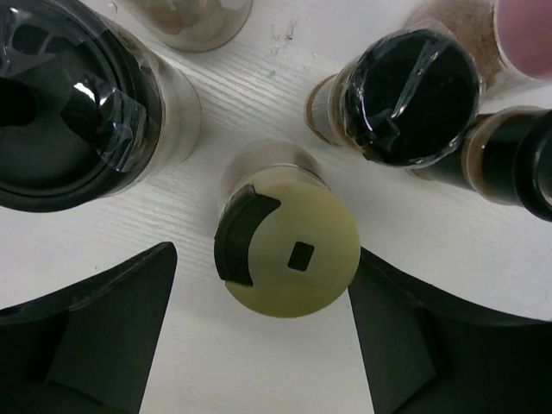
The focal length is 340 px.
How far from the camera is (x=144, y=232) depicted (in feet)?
0.69

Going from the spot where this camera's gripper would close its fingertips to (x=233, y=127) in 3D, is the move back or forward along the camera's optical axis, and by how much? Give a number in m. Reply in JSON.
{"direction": "forward", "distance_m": 0.049}

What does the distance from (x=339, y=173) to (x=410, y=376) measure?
0.465 ft

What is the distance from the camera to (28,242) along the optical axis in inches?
8.18

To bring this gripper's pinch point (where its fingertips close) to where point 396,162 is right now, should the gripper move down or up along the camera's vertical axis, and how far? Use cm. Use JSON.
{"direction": "up", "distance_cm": 3.2}

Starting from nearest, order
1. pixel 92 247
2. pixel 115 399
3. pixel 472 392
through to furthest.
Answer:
pixel 472 392, pixel 115 399, pixel 92 247

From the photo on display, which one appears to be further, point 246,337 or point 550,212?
point 246,337

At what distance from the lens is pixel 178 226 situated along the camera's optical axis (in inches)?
8.27

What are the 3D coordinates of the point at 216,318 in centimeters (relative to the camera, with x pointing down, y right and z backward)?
(7.1, -3.8, -22.6)

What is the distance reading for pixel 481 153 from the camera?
128 mm

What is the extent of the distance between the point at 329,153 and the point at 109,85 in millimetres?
139

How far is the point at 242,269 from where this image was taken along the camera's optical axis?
0.349 feet

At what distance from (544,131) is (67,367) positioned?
146 mm

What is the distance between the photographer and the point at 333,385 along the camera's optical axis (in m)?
0.24

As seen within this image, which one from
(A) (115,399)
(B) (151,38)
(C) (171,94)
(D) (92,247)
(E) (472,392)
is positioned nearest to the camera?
(E) (472,392)

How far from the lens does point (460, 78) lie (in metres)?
0.10

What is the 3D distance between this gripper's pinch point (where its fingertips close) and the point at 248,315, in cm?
9.4

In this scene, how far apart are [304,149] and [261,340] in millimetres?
131

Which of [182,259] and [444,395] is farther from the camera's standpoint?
[182,259]

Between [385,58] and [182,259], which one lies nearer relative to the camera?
[385,58]

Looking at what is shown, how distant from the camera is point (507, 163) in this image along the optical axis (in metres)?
0.11

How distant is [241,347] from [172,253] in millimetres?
116

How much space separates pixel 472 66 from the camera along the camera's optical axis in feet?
0.32

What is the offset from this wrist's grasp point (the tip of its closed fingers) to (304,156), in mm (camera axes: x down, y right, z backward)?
(-51, 25, -55)

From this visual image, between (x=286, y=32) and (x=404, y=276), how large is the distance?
5.93 inches

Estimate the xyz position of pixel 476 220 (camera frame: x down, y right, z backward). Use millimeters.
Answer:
(5, 134, -219)

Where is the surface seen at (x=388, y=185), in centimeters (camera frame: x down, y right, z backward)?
(-1.7, 7.3, -21.1)
